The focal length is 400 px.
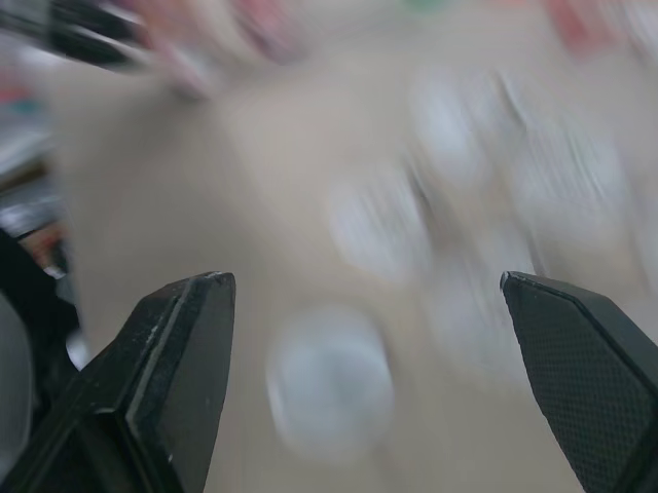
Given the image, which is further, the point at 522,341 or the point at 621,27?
the point at 621,27

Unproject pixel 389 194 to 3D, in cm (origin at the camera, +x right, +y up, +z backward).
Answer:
(4.1, 4.0, -30.0)

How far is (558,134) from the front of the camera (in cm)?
29.5

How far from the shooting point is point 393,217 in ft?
0.940

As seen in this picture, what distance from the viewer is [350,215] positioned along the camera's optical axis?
11.68 inches

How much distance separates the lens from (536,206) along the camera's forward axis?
0.262 m

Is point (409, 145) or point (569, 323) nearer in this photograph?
point (569, 323)

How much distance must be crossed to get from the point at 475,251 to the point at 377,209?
7.6 cm

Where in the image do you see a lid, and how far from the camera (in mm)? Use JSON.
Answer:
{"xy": [329, 385], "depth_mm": 222}

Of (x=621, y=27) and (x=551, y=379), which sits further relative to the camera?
(x=621, y=27)

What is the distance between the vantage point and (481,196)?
279mm

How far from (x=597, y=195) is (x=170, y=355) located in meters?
0.277

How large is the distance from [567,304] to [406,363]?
15.2cm

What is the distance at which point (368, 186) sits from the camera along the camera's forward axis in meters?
0.310

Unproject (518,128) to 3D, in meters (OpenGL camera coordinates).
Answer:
(0.141, 0.092, -0.308)

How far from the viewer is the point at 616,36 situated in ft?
1.144

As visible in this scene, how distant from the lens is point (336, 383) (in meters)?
0.222

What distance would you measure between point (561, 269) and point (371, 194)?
0.136 meters
